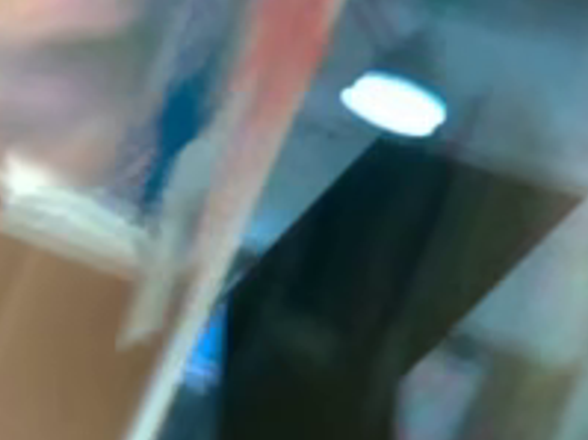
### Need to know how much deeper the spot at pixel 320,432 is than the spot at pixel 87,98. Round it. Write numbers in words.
Five inches.

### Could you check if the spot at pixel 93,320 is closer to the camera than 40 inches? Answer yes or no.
Yes.

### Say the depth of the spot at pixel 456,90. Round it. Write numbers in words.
Thirty-four inches.

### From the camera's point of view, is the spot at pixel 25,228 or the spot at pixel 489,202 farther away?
The spot at pixel 489,202.

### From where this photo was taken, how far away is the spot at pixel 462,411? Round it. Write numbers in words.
Thirty-one inches.

